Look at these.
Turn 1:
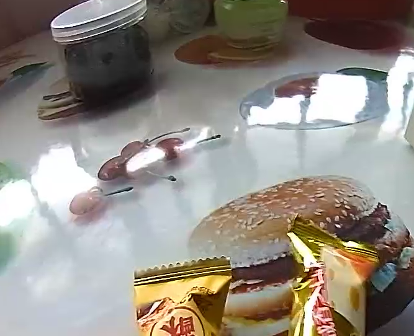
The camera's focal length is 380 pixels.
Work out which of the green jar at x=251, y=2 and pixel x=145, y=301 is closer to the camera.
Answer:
pixel x=145, y=301
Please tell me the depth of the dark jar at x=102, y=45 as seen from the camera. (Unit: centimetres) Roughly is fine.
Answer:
~25 centimeters
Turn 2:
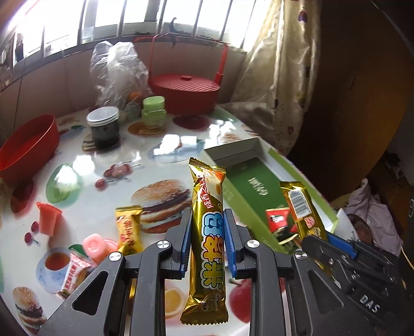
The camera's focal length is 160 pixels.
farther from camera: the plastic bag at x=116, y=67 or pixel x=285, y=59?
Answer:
pixel x=285, y=59
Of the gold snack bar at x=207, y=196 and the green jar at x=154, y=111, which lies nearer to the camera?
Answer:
the gold snack bar
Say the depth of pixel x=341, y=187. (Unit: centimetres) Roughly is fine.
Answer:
~72 centimeters
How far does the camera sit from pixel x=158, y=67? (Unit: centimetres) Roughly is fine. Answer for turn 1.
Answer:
~29 centimeters
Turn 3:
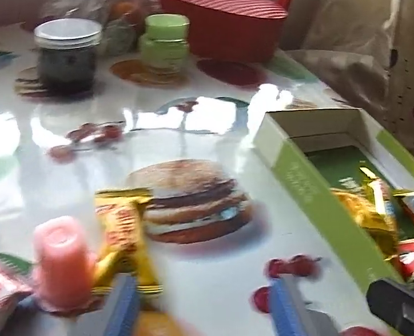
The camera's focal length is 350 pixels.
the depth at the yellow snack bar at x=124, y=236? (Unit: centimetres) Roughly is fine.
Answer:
~20 centimeters
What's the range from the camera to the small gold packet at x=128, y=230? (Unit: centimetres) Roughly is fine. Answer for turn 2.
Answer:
~16 centimeters
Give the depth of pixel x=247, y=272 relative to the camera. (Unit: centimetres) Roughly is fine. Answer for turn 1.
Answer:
~15 centimeters
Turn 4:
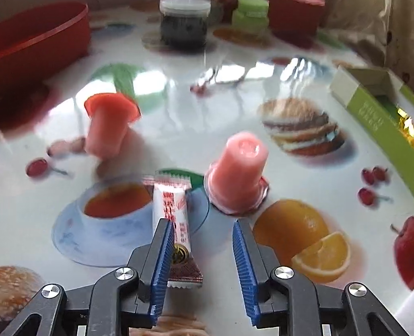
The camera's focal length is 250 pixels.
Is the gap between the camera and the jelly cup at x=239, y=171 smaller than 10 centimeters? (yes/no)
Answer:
no
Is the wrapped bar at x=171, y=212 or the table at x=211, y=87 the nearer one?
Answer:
the wrapped bar
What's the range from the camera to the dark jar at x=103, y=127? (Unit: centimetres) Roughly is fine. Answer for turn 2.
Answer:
~25 centimeters
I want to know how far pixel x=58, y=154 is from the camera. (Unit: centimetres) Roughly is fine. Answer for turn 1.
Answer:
~23 centimeters
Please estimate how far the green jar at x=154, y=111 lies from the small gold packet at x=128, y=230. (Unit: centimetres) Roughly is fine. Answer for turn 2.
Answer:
~25 centimeters
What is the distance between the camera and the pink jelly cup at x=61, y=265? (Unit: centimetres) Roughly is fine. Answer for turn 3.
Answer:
~16 centimeters
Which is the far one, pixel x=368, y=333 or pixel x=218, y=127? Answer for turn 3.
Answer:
pixel x=218, y=127
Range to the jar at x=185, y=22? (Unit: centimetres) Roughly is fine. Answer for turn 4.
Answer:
~28 centimeters
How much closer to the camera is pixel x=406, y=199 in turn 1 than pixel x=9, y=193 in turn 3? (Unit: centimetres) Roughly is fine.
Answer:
7 centimeters
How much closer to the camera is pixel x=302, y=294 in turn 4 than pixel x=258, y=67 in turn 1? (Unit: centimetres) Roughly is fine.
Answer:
20 centimeters
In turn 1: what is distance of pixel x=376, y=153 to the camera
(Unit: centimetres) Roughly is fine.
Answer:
~19 centimeters
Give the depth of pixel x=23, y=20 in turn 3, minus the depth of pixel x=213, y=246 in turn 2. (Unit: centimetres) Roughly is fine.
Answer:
39 centimeters
